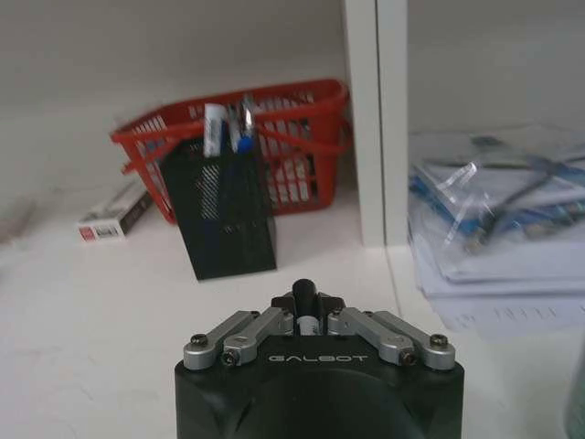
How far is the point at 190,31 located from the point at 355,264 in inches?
14.82

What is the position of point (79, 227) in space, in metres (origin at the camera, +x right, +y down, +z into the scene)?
(-0.241, 0.006, 0.414)

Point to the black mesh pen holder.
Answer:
(224, 215)

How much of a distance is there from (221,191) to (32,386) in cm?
18.4

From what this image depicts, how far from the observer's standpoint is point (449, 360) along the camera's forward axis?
4.78 inches

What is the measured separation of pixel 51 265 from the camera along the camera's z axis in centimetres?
38.4

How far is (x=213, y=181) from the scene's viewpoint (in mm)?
269

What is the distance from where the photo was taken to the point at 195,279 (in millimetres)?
319

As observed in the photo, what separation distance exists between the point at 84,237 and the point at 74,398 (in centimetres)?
23.9

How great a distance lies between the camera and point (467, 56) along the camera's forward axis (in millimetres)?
445

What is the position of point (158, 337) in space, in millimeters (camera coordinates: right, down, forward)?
(-95, 84, 262)

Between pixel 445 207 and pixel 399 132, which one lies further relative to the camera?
pixel 445 207

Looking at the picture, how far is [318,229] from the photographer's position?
0.361 meters

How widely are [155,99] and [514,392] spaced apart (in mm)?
523

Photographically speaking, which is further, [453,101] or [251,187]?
[453,101]

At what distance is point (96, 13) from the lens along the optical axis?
0.467 m

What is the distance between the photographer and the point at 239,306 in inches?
10.89

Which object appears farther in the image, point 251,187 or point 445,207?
point 445,207
